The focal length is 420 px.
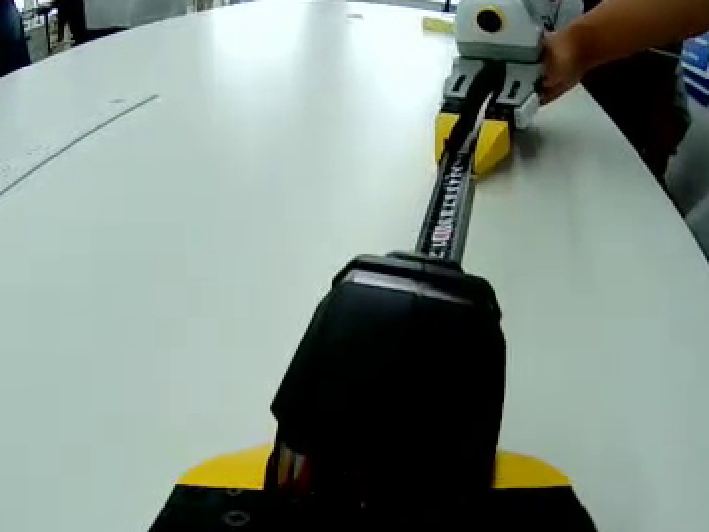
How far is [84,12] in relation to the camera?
3.950 feet

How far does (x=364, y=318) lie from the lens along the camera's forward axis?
75mm

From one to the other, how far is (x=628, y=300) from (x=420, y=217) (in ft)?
0.458

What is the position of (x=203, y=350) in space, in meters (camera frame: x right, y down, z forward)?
(-0.065, 0.036, 0.168)

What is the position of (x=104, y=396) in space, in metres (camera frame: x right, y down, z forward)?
(-0.104, 0.053, 0.143)

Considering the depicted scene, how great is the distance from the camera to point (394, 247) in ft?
0.758

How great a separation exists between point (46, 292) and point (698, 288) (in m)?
0.411

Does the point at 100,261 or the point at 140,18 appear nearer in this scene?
the point at 100,261

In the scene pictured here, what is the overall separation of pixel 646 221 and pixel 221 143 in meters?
0.361

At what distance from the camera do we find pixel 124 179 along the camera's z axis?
0.889 feet

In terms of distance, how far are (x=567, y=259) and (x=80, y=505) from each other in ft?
0.915

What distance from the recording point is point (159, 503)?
0.377 feet

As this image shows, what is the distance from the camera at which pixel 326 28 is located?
0.846m

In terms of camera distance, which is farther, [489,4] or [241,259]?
[489,4]

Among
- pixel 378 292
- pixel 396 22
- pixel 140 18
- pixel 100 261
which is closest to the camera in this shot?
pixel 378 292

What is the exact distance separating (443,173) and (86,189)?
0.263 m

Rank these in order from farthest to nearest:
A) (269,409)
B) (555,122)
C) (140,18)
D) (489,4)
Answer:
(140,18), (555,122), (489,4), (269,409)

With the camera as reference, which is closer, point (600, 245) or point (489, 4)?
point (600, 245)

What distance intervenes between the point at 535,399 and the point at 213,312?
147 mm

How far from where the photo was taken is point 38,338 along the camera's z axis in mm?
159

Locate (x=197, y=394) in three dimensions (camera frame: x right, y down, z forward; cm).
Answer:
(-6.2, 5.0, 15.1)

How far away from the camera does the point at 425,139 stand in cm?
35.4

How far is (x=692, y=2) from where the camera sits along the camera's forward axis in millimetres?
232
